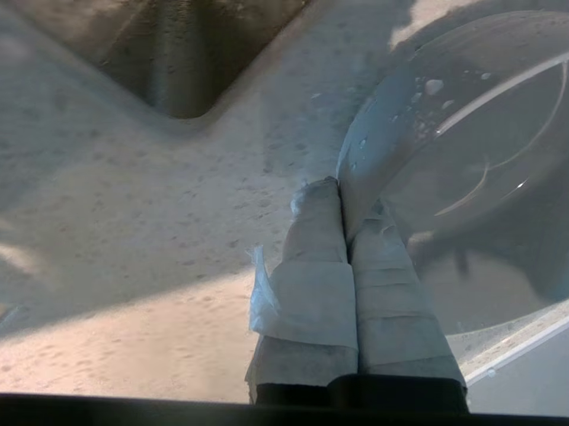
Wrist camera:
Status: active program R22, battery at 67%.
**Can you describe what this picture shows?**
A gripper with two tape-wrapped fingers is at the rim of a clear round container on a speckled surface, with a recessed basin at the top left.

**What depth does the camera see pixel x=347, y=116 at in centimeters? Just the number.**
13.9

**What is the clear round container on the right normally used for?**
It is normally used for holding food or liquid.

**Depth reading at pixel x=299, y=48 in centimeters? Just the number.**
12.1

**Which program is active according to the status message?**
The active program is R22.

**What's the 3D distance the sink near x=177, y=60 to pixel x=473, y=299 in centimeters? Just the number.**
15.1

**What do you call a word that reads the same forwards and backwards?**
It is called a palindrome.

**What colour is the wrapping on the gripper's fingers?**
Off-white or pale grey.

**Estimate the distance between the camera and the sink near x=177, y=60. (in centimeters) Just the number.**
12.3

